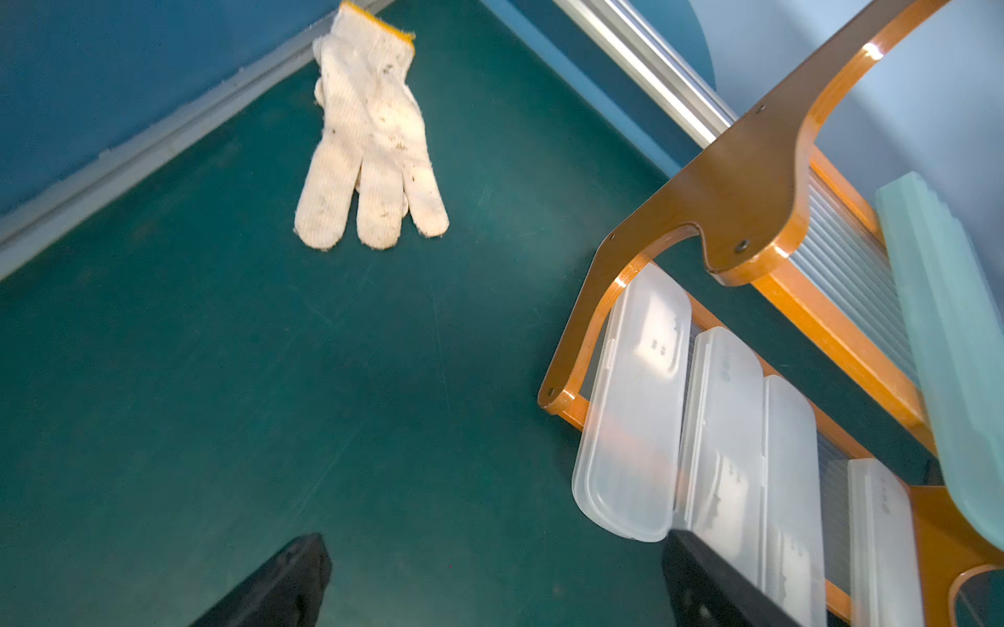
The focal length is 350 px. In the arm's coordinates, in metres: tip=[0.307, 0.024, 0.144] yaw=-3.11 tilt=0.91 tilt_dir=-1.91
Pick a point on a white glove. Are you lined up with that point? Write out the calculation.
White glove: at (371, 149)
Spot straight below the gripper: (403, 508)
Error right in the picture ≈ -0.046 m
Error up in the picture ≈ 0.227 m
Picture right, in the arm's axes = (cos(yaw), sin(yaw)) = (cos(-3.11), sin(-3.11)) = (-1.000, -0.032)
Picture up, in the arm's axes = (-sin(yaw), cos(yaw)) = (0.032, -1.000)
Move = error right · picture right + error up · picture up = -0.046 · (-1.000, -0.032) + 0.227 · (0.032, -1.000) = (0.053, -0.226) m
Target = tip + move = (0.307, 0.024) + (0.053, -0.226) = (0.360, -0.202) m
Length of the move = √(0.053² + (-0.226)²) = 0.232 m
Lined up (within 0.02 m)? 0.232 ≥ 0.02, so no
